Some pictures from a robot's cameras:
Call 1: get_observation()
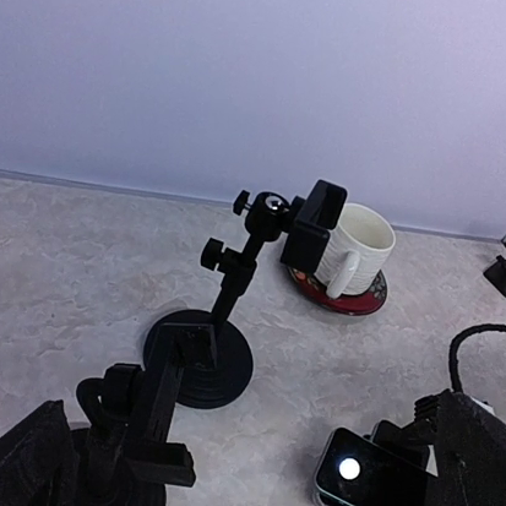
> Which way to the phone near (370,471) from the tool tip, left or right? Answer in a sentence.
From the hand's current position, the phone near (370,471) is to the right.
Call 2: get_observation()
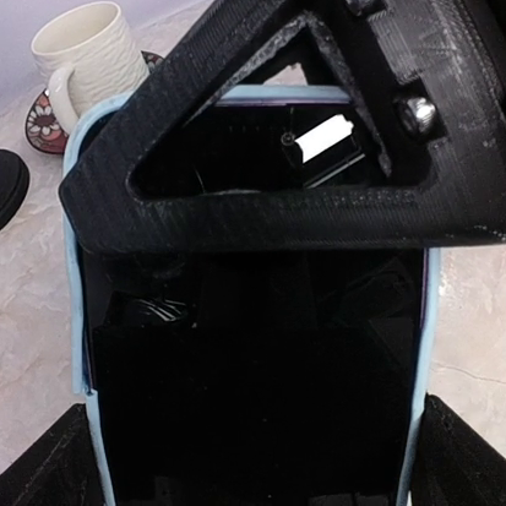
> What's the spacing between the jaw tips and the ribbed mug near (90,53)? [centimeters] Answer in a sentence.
The gap between the jaw tips and the ribbed mug near (90,53) is about 33.0 cm.
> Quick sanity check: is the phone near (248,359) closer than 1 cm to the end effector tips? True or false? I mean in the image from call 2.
False.
